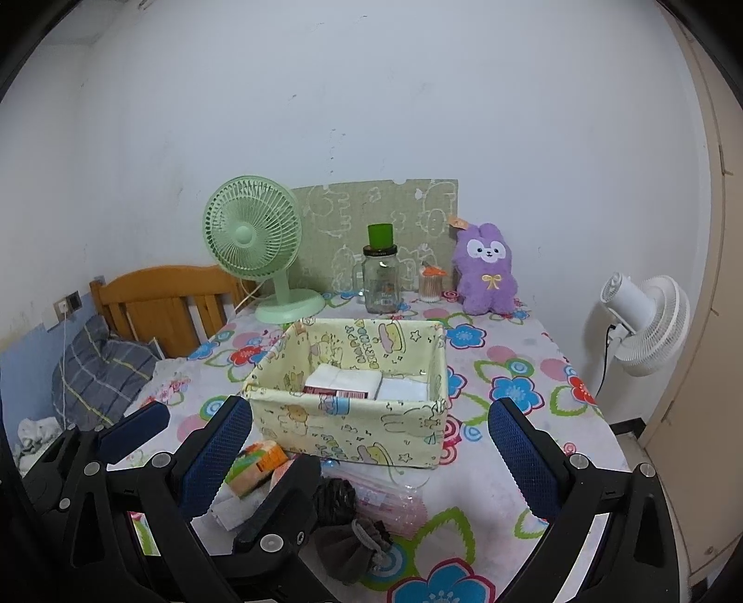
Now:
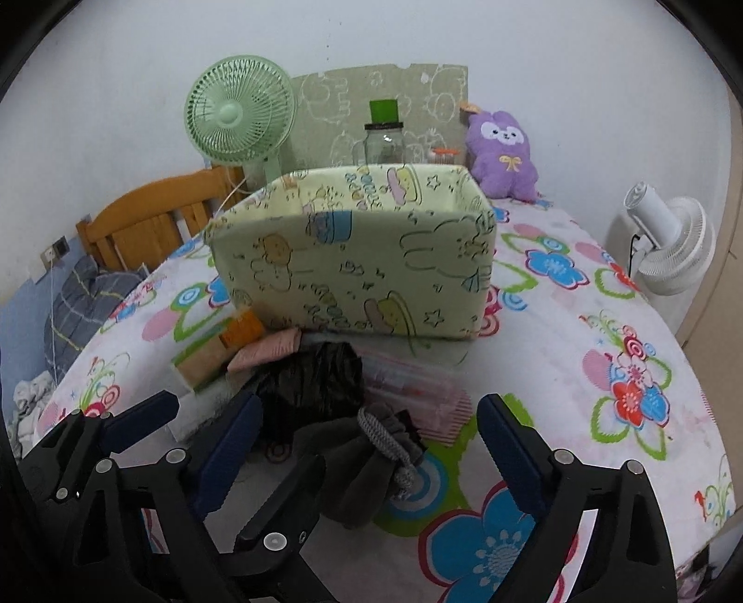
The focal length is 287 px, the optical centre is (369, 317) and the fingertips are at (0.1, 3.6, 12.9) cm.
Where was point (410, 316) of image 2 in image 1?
[389, 456]
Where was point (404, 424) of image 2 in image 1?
[379, 530]
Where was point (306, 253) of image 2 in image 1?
[318, 418]
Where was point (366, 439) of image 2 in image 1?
[356, 538]
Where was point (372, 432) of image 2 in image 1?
[359, 534]
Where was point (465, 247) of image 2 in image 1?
[424, 422]
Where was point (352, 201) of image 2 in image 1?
[350, 347]
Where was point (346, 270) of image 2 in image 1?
[345, 429]
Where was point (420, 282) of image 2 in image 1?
[395, 439]
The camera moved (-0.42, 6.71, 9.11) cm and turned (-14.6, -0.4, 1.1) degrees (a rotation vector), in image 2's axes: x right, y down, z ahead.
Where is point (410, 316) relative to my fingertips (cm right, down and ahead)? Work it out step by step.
Same point in image 1: (389, 456)
Lens distortion: too large to triangulate
Depth by eye ≈ 19.2 cm
Right of the camera = (x - centre x) × depth / focal length = (410 - 369) × 19.2 / 287 = 2.7 cm
Down from the camera = (y - centre y) × depth / focal length = (316 - 317) × 19.2 / 287 = -0.1 cm
From the fingertips = (right, down, depth) - fingertips = (2.7, -0.1, 19.2) - (0.1, 3.6, 12.9) = (2.6, -3.7, 6.3) cm
Between the fingers? no
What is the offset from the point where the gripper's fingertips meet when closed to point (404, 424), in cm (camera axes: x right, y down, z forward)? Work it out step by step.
Same point in image 1: (379, 530)
Lens distortion: too large to triangulate
Depth by eye ≈ 12.9 cm
Right of the camera ≈ 1.7 cm
Down from the camera ≈ 5.1 cm
From the fingertips = (right, down, depth) - fingertips = (1.7, 5.1, 12.9) - (0.1, 3.6, 12.9) = (1.6, 1.5, 0.0) cm
Between the fingers? maybe
